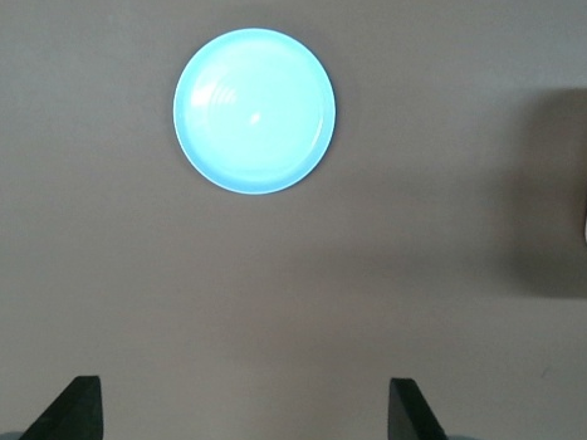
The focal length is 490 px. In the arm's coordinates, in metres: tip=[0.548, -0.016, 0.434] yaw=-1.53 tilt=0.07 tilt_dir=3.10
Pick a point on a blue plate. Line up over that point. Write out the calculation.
Blue plate: pixel (254, 111)
Where the gripper would land: (269, 217)
Offset right in the image ≈ -0.015 m
Offset up in the image ≈ 0.127 m
Image right, in the arm's axes = (cos(yaw), sin(yaw)) = (cos(-1.53), sin(-1.53)) = (0.041, -0.999)
Image up, in the arm's axes = (-sin(yaw), cos(yaw)) = (0.999, 0.041)
Move = offset right * image right + offset up * image up = -0.015 * (0.041, -0.999) + 0.127 * (0.999, 0.041) = (0.126, 0.020) m
New position = tip + move = (0.548, -0.016) + (0.126, 0.020) = (0.674, 0.004) m
Distance to move = sqrt(0.126^2 + 0.020^2) = 0.128 m
Lined up before the move (within 0.02 m)? 0.128 >= 0.02, so no
